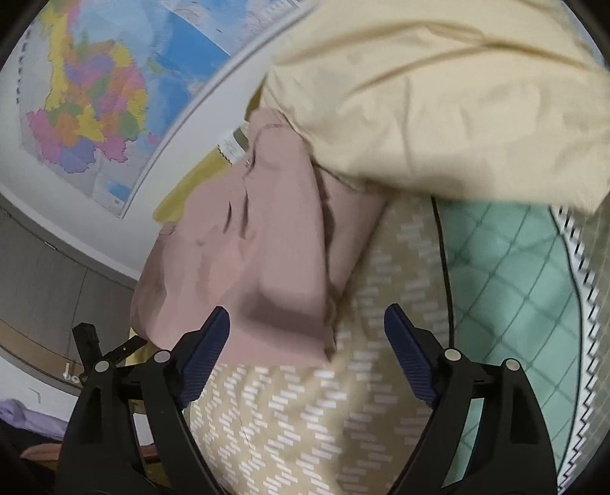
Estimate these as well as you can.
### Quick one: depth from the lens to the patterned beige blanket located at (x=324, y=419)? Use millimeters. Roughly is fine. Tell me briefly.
I'd say 127 mm.

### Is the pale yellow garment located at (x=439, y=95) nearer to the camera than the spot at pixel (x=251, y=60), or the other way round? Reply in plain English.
The pale yellow garment located at (x=439, y=95), by the look of it.

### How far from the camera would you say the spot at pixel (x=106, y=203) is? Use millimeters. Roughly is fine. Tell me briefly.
Around 672 mm.

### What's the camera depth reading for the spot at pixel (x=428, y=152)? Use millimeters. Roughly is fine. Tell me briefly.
I'd estimate 137 mm.

